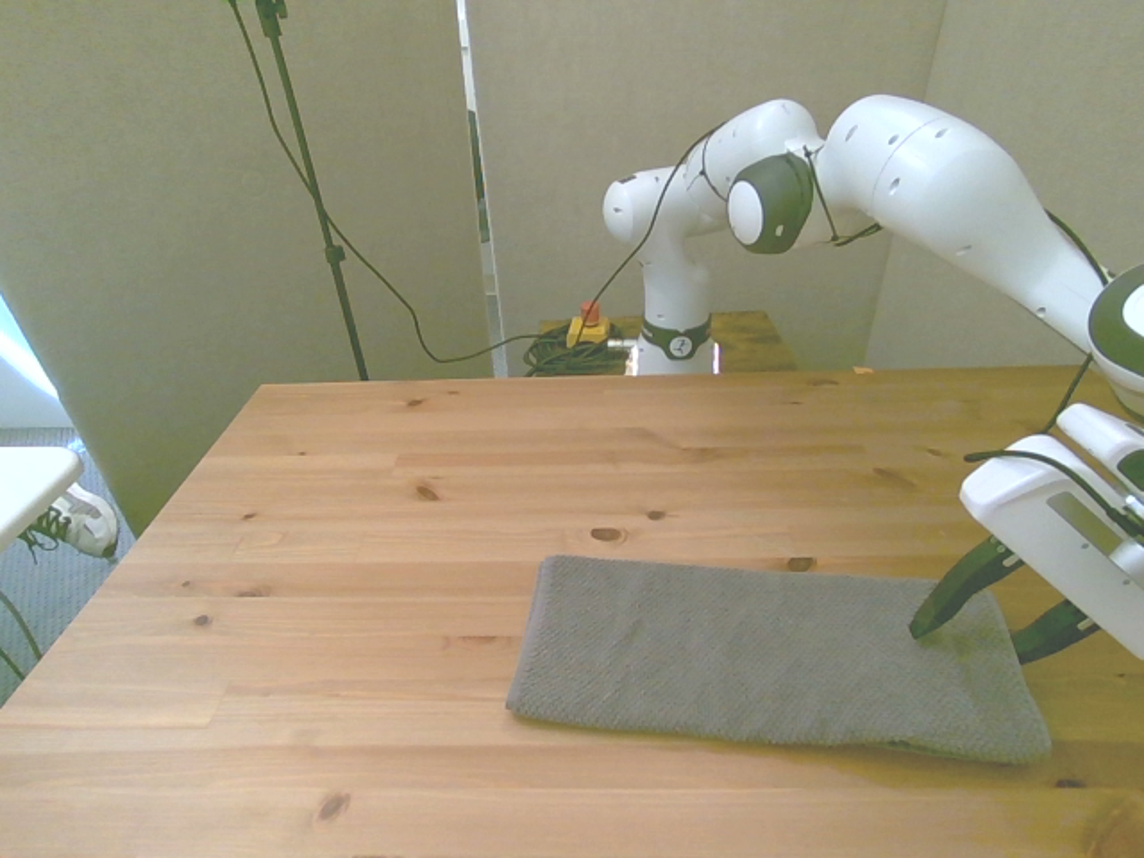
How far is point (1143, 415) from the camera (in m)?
0.55
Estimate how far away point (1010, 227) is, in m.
0.62
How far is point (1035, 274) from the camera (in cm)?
63.3
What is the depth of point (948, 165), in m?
0.61
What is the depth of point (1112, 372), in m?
0.50
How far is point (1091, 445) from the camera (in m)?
0.45
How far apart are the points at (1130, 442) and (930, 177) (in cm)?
29.7
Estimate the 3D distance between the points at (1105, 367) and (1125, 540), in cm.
12.5
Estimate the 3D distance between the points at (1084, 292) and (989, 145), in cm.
15.4
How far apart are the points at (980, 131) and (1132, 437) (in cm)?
31.9
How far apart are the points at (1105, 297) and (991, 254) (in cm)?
14.6
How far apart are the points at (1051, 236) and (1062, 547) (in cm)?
30.4
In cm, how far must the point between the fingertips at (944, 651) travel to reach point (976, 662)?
3.4
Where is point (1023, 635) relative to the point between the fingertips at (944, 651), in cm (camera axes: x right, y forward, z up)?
5.6, -0.9, 1.5
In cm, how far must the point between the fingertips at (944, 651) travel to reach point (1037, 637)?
6.5
